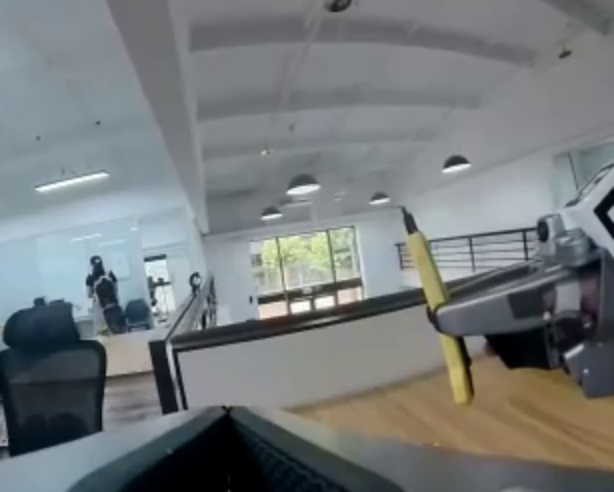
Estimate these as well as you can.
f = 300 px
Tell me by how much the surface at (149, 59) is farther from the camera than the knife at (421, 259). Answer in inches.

about 34 in

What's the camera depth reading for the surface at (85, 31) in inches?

about 86 in

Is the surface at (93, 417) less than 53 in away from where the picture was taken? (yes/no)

yes

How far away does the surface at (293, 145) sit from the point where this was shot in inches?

about 247 in

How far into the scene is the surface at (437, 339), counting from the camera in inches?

about 41 in

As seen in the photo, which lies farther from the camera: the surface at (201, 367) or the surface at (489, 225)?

the surface at (489, 225)

